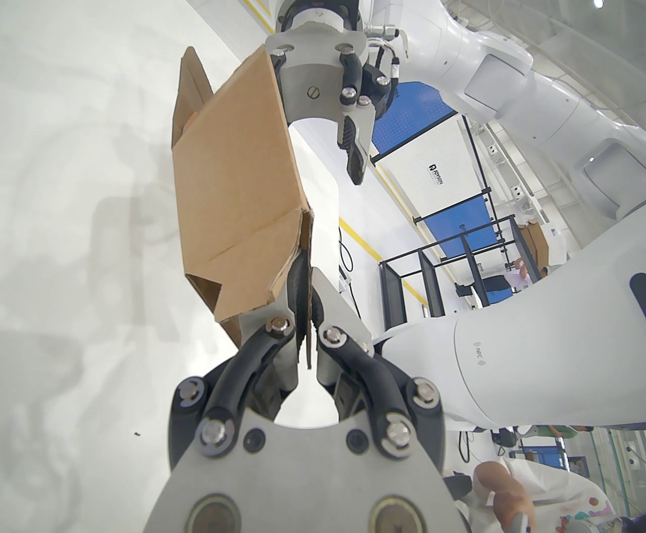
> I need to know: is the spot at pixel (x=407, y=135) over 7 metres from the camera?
No.
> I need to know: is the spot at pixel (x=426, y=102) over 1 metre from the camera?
Yes.
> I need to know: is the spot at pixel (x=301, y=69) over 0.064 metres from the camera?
Yes.
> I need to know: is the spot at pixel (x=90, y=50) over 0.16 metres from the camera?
Yes.
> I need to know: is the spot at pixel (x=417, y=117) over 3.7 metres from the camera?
No.
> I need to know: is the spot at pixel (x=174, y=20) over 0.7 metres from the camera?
No.
